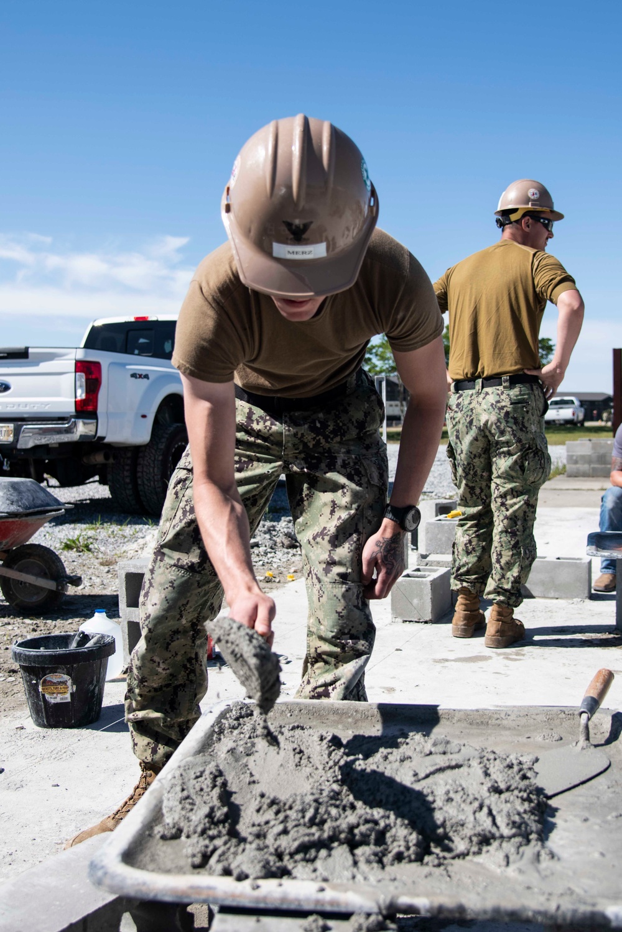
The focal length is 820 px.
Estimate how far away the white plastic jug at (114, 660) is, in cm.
428.5
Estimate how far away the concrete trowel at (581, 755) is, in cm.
197.5
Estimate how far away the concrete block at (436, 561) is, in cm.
574.2
